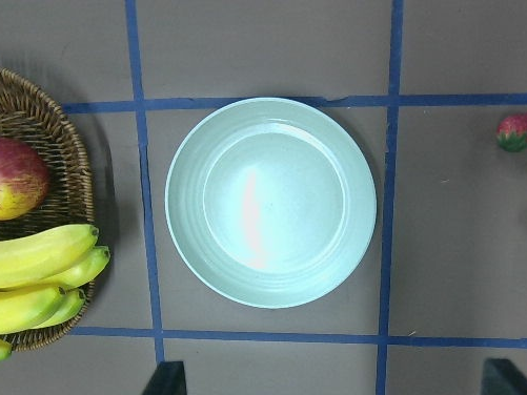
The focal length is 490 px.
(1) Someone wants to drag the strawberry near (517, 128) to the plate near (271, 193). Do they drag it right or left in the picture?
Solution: left
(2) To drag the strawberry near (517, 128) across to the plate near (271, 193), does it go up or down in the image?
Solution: down
